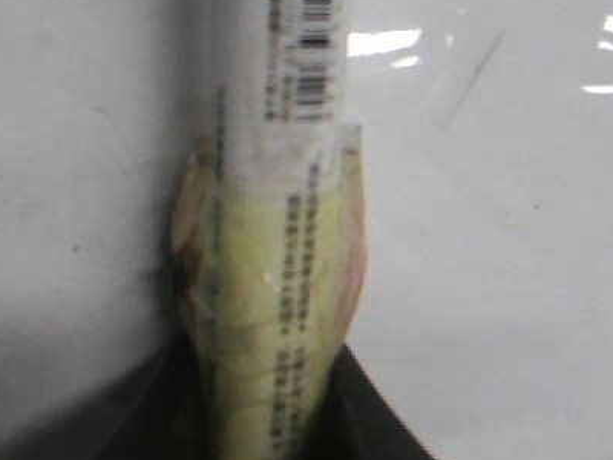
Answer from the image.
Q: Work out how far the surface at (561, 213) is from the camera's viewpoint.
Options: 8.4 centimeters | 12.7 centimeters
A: 12.7 centimeters
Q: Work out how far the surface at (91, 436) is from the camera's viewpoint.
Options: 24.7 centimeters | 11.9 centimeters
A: 11.9 centimeters
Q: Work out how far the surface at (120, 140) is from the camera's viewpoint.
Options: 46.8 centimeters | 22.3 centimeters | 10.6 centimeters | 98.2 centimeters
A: 10.6 centimeters
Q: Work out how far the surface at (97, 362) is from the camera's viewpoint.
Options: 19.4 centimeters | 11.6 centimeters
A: 11.6 centimeters
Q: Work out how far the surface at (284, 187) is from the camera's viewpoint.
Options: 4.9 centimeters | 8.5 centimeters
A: 8.5 centimeters
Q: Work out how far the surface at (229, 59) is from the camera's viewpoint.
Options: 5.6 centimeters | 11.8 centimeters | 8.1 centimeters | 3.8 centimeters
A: 8.1 centimeters
